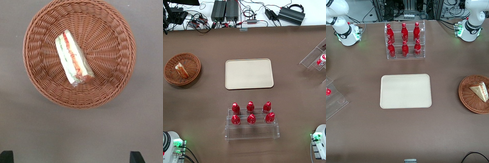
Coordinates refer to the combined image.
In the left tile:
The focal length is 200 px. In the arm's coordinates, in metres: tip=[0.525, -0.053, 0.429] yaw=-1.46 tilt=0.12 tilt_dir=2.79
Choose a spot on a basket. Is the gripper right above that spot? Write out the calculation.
Basket: at (111, 42)
Where the gripper would land: (89, 77)
Offset right in the picture: about 0.059 m
Offset up in the picture: about 0.074 m
Picture right, in the arm's axes = (cos(yaw), sin(yaw)) = (cos(-1.46), sin(-1.46)) = (0.111, -0.994)
Picture up, in the arm's axes = (-sin(yaw), cos(yaw)) = (0.994, 0.111)
Move = offset right * picture right + offset up * picture up = 0.059 * (0.111, -0.994) + 0.074 * (0.994, 0.111) = (0.080, -0.050) m
Target = tip + move = (0.525, -0.053) + (0.080, -0.050) = (0.605, -0.103) m
Length of the move = sqrt(0.080^2 + (-0.050)^2) = 0.094 m
Lined up (within 0.02 m)? 0.094 >= 0.02, so no
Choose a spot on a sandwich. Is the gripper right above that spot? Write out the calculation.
Sandwich: at (72, 59)
Where the gripper would land: (89, 77)
Offset right in the picture: about -0.039 m
Offset up in the picture: about 0.040 m
Picture right, in the arm's axes = (cos(yaw), sin(yaw)) = (cos(-1.46), sin(-1.46)) = (0.111, -0.994)
Picture up, in the arm's axes = (-sin(yaw), cos(yaw)) = (0.994, 0.111)
Move = offset right * picture right + offset up * picture up = -0.039 * (0.111, -0.994) + 0.040 * (0.994, 0.111) = (0.035, 0.043) m
Target = tip + move = (0.525, -0.053) + (0.035, 0.043) = (0.560, -0.010) m
Length of the move = sqrt(0.035^2 + 0.043^2) = 0.055 m
Lined up (within 0.02 m)? 0.055 >= 0.02, so no
